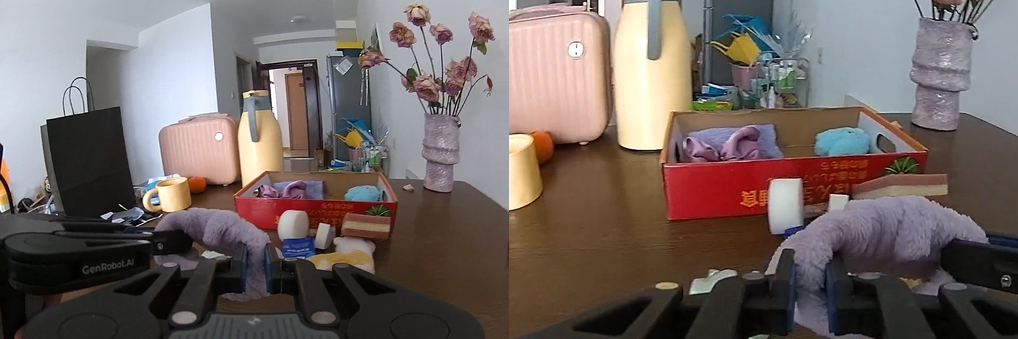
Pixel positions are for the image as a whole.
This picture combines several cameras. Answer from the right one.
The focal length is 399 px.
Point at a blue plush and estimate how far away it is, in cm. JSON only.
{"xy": [841, 141], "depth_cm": 63.1}
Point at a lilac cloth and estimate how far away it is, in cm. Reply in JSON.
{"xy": [730, 144], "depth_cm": 53.1}
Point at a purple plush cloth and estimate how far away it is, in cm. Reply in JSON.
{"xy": [889, 231], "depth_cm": 15.0}
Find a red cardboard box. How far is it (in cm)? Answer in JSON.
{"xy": [719, 196], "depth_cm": 44.4}
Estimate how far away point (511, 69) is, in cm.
53.1
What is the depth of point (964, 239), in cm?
16.0
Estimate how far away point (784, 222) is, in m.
0.403
